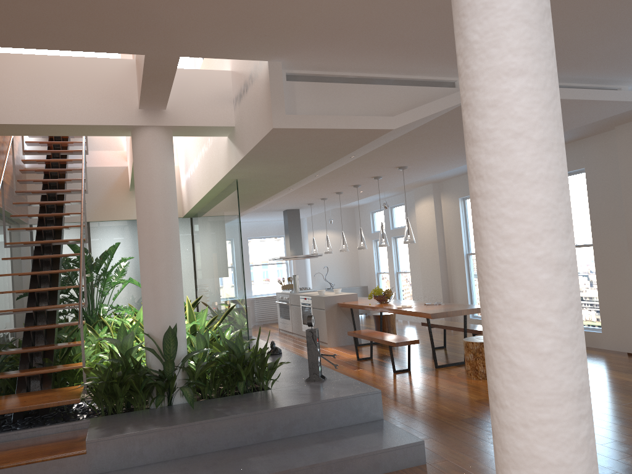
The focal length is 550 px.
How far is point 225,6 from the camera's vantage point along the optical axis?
2765 mm

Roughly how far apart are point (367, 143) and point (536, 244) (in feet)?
12.2

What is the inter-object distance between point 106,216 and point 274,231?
5.94 m

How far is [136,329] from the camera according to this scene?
4568 mm

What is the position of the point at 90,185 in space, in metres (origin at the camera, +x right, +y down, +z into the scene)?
(-3.37, -0.77, 8.18)

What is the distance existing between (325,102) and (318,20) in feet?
2.73

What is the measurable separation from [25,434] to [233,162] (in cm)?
259

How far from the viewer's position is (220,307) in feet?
22.0

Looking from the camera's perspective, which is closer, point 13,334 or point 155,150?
point 155,150

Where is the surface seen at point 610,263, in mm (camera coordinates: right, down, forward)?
(3655, 334, 6803)

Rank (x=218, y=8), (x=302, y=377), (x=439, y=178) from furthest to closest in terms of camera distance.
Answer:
(x=439, y=178) > (x=302, y=377) > (x=218, y=8)

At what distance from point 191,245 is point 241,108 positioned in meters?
4.74

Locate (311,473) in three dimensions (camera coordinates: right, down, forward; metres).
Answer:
(-0.03, 1.45, 3.35)

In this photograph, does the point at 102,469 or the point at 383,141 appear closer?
the point at 102,469

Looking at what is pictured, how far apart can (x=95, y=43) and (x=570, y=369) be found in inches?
125

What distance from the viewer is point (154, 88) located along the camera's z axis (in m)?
3.89

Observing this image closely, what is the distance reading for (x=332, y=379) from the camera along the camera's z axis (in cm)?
472

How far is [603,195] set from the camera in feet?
22.4

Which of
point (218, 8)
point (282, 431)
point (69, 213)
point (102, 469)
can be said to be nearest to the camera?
point (218, 8)

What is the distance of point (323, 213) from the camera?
13681 mm

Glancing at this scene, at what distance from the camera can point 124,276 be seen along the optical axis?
834 centimetres

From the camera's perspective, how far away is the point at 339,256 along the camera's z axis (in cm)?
1374

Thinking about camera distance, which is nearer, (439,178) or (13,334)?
(13,334)
